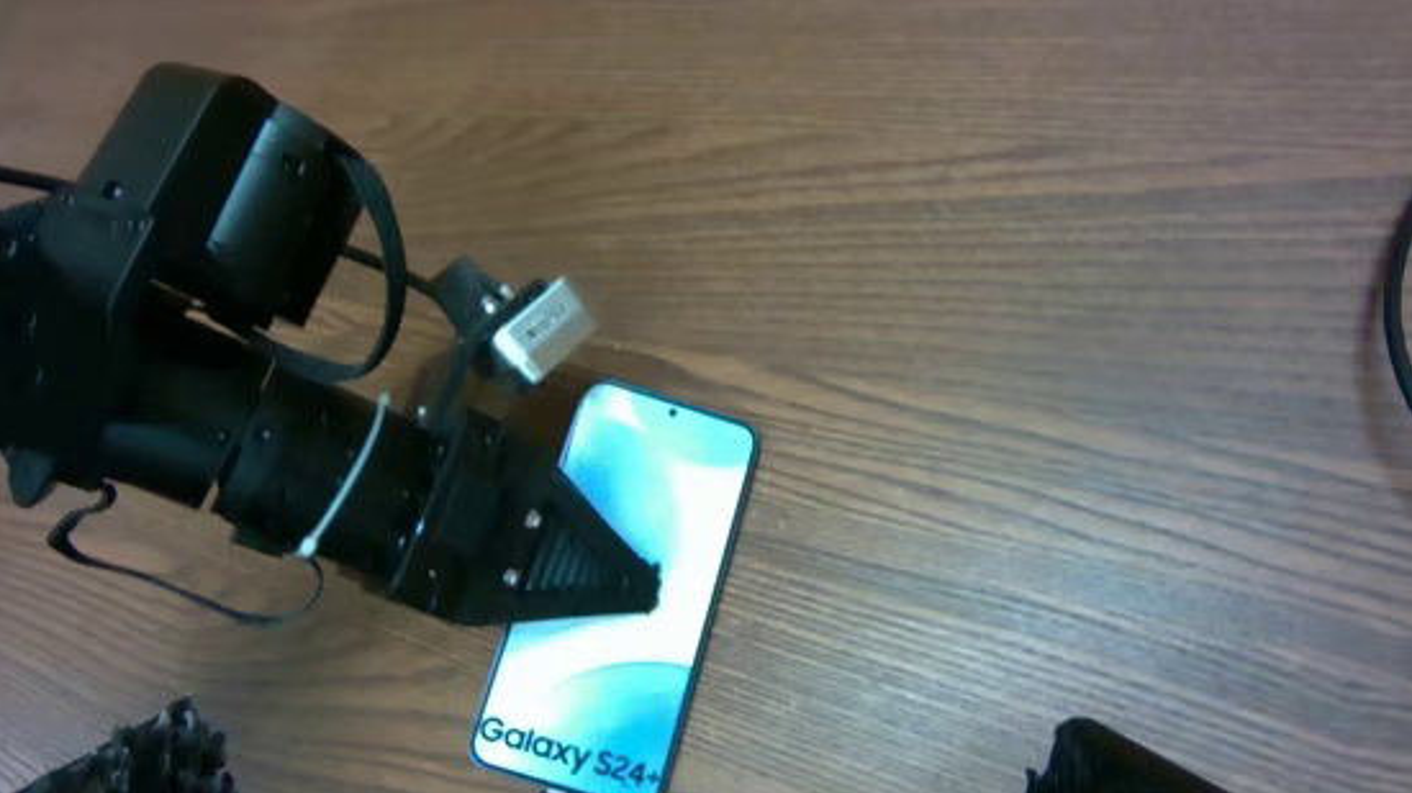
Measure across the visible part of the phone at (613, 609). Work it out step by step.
True size ≈ 16.3 cm
Edge pixels: (561, 787), (674, 403)
Size in pixels = √((674 - 561)² + (787 - 403)²) = 400 px
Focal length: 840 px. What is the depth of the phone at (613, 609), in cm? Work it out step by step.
Distance from the camera = focal length × true size / size in pixels = 840 × 16.3 / 400 = 34.2 cm
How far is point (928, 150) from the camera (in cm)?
36.9
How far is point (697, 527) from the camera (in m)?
0.344
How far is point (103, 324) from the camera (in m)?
0.212
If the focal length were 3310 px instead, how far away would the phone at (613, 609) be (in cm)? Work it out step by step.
Distance from the camera = focal length × true size / size in pixels = 3310 × 16.3 / 400 = 134.9 cm
